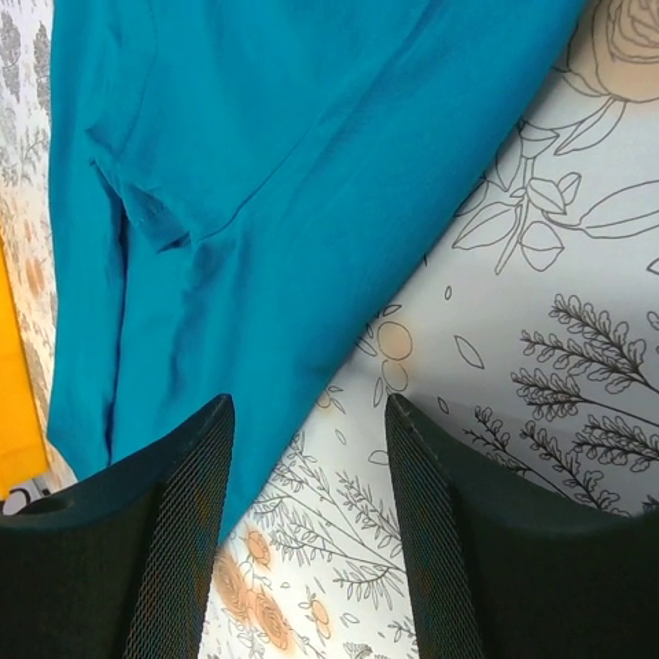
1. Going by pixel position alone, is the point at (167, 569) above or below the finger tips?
Below
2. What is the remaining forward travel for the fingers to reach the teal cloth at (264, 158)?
2.4 inches
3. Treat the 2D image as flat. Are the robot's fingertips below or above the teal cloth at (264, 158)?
Below
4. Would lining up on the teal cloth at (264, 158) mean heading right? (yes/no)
No
